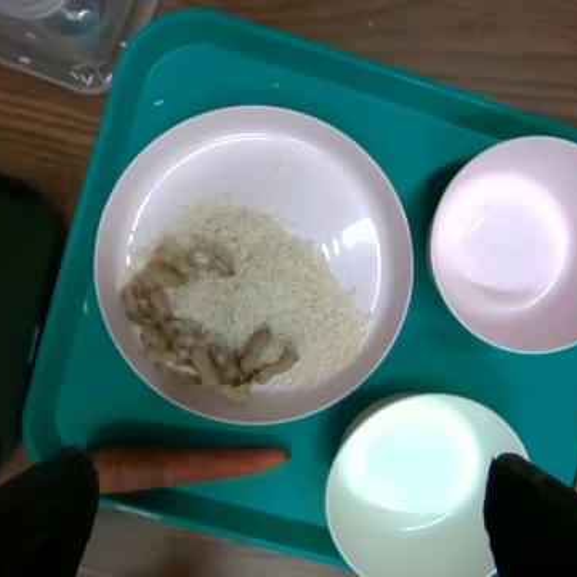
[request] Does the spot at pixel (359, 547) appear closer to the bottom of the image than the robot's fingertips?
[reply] yes
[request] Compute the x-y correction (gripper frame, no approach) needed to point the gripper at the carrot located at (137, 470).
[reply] 9.0 cm to the left, 15.5 cm down
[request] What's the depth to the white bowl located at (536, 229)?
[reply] 32.6 cm
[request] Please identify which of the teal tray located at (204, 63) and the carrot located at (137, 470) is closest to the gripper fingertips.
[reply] the carrot
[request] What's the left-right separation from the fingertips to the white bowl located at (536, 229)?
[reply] 15.3 cm to the right
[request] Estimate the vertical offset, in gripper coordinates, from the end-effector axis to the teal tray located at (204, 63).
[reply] 5.7 cm up
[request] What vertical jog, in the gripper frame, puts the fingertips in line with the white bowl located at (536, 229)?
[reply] 3.7 cm down
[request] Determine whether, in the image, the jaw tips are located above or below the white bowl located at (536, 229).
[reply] below
